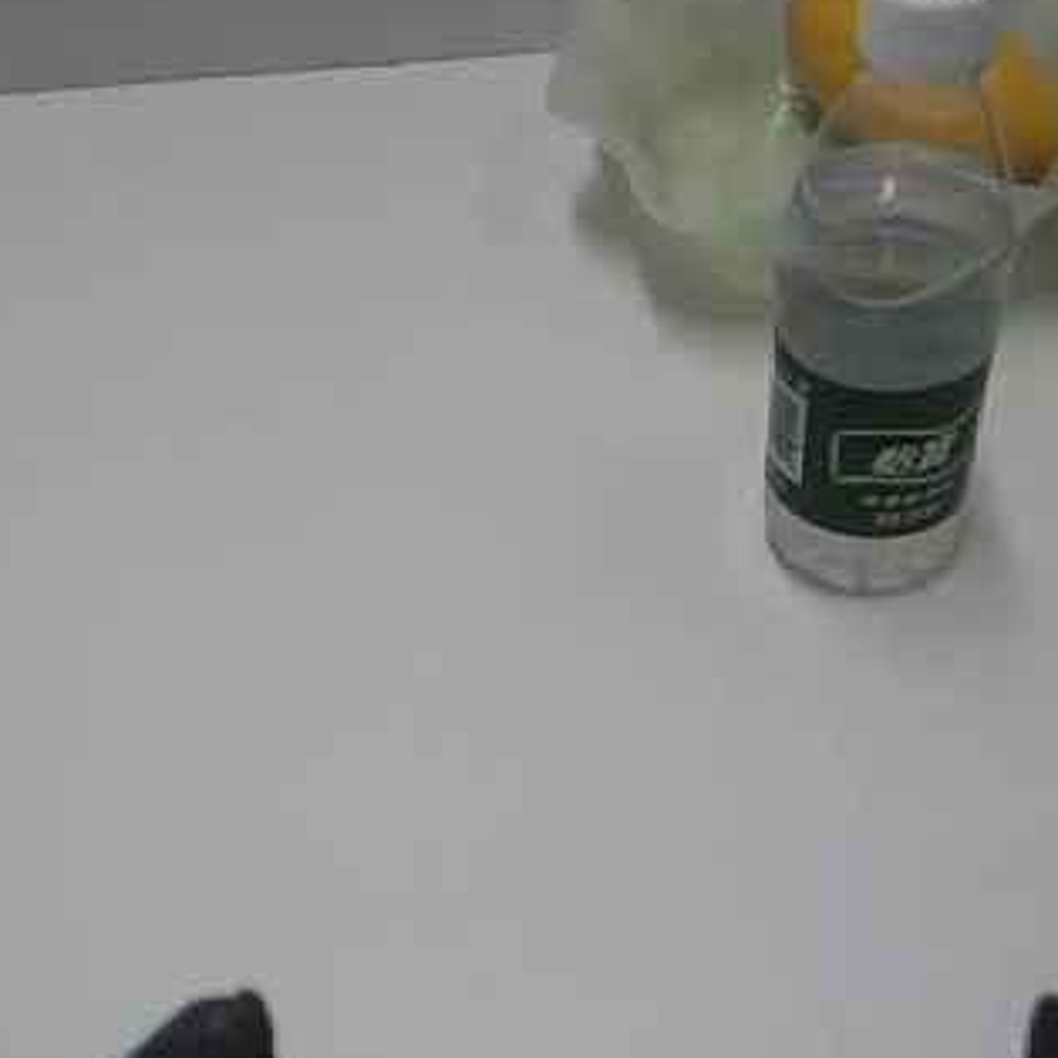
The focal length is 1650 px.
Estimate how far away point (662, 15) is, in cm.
61.9
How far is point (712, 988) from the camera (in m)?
0.395
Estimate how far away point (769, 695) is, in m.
0.455
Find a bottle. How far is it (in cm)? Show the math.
Location: (897, 224)
Edge pixels: (783, 246), (1006, 287)
Apparent size = sqrt((1006 - 783)^2 + (287 - 246)^2) = 227 px
True size: about 5.6 cm
Distance from the camera = focal length * true size / apparent size = 1650 * 5.6 / 227 = 40.7 cm
